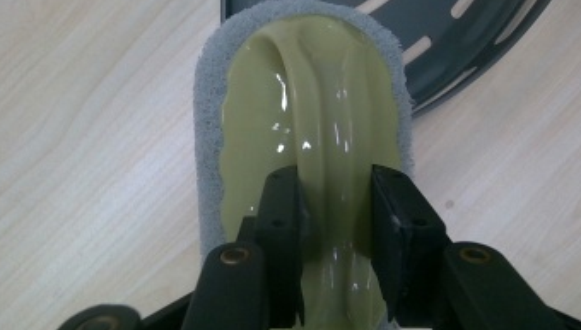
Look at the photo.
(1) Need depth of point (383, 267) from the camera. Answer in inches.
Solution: About 3 inches.
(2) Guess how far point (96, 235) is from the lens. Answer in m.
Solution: The depth is 0.23 metres.
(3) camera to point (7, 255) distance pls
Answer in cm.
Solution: About 22 centimetres.
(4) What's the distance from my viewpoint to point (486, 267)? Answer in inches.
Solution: I'd estimate 3 inches.
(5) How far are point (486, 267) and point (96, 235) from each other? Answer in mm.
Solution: It's about 226 millimetres.
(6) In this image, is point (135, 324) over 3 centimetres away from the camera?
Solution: yes
